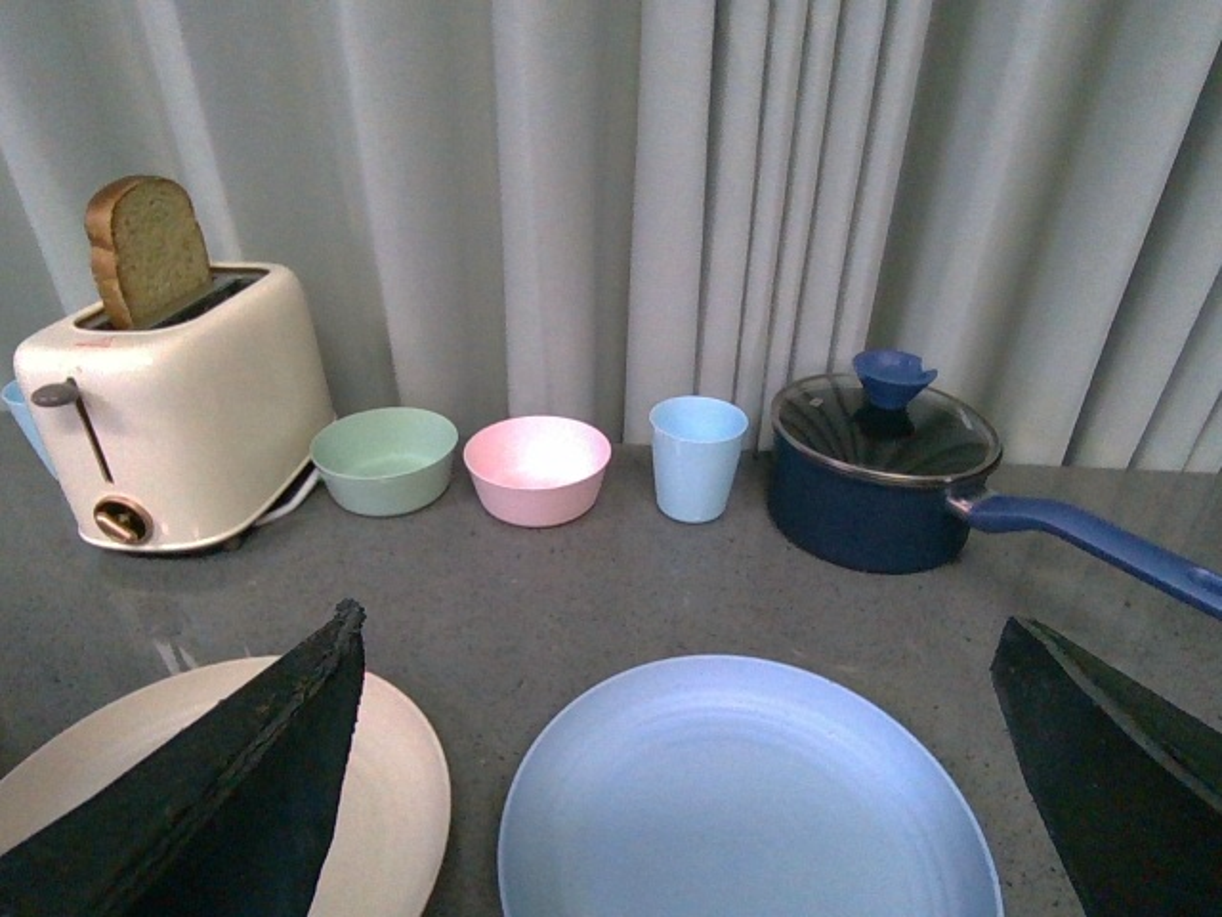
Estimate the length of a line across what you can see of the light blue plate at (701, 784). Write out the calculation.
Physical span ≈ 21.6 cm
Edge pixels: (512, 786), (955, 786)
Span in the image = 955 − 512 = 443 px
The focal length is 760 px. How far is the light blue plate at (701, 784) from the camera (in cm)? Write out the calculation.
Depth = focal length × physical span / span in the image = 760 × 21.6 / 443 = 37.1 cm
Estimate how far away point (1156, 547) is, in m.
0.427
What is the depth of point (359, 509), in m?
0.597
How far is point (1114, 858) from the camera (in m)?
0.080
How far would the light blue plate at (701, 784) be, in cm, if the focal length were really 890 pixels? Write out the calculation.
Depth = focal length × physical span / span in the image = 890 × 21.6 / 443 = 43.4 cm
